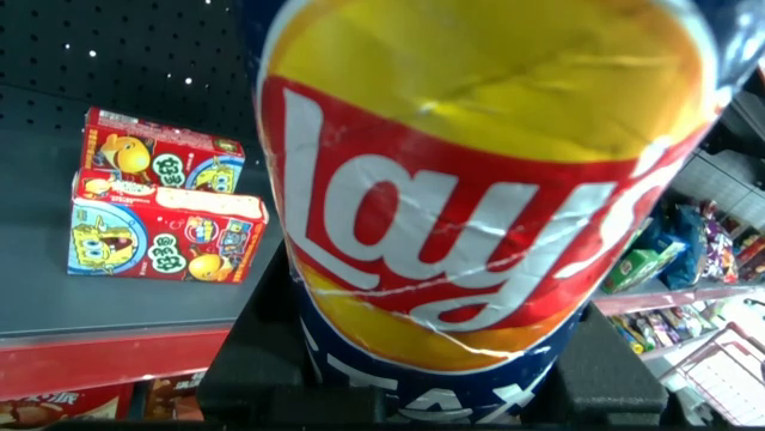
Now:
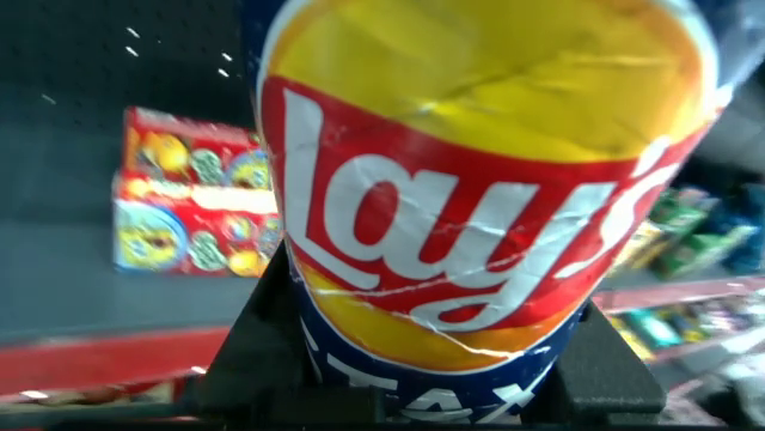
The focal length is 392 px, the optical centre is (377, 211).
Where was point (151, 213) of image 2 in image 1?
[110, 213]
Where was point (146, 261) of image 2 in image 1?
[101, 263]
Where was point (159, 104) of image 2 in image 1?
[121, 108]
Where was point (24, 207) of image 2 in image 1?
out of view
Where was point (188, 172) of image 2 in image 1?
[148, 175]
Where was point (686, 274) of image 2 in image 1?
[629, 288]
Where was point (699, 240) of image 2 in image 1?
[639, 254]
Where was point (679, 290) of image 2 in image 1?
[624, 302]
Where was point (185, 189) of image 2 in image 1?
[148, 190]
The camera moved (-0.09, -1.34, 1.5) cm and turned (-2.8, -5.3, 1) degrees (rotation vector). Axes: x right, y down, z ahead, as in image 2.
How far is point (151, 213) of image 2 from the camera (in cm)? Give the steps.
Match in image 1: (110, 213)
Lens distortion: small
With the camera's turn undone = (110, 213) rotated by (2.8, 5.3, -1) degrees = (160, 198)
Parallax in y = 198 − 213 = -15 px
Pixels from centre = 198 − 211 = -13 px
Depth = (focal length × move down − pixels from centre × move ahead) / parallax = (392 × (-1.34) − (-13) × 1.5) / (-15) = (-525.28 − (-19.5)) / (-15) = -505.78 / (-15) = 33.7 cm
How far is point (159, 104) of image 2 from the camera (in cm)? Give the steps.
Match in image 1: (121, 108)
Lens distortion: small
With the camera's turn undone = (121, 108) rotated by (2.8, 5.3, -1) degrees = (165, 97)
Parallax in y = 97 − 104 = -7 px, too small to triangulate
Depth by eye ≈ 54.1 cm
